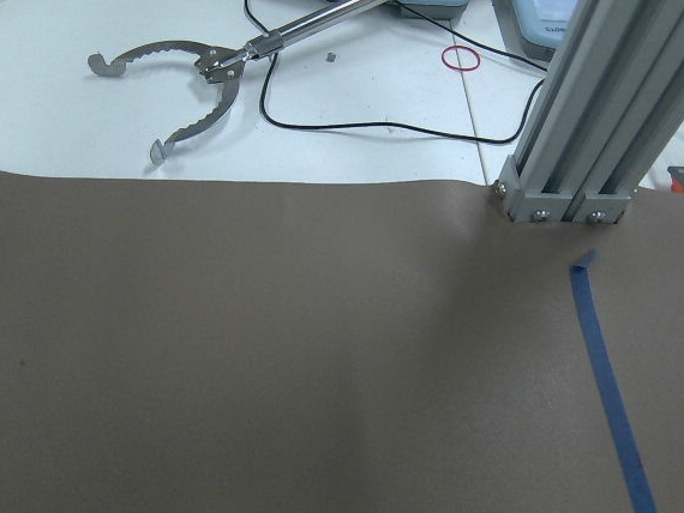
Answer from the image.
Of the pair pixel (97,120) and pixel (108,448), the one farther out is pixel (97,120).
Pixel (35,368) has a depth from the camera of 0.253 m.
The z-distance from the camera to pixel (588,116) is 0.271 m.
